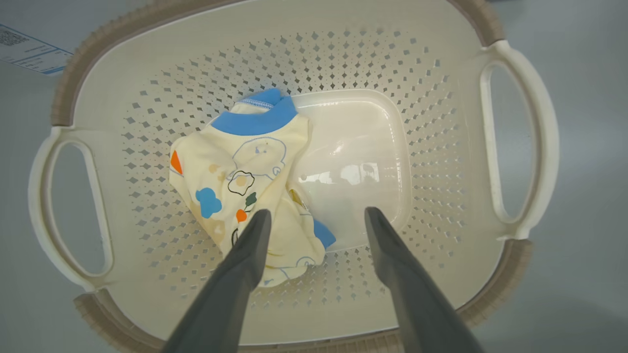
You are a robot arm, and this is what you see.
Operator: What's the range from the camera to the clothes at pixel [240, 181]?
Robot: 23.6 cm.
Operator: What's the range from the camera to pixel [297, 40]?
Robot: 18.8 cm.
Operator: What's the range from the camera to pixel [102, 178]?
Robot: 17.6 cm.
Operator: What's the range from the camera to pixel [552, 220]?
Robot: 30.0 cm.
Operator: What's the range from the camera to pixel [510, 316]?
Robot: 31.4 cm.
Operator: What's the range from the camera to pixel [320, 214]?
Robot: 27.2 cm.
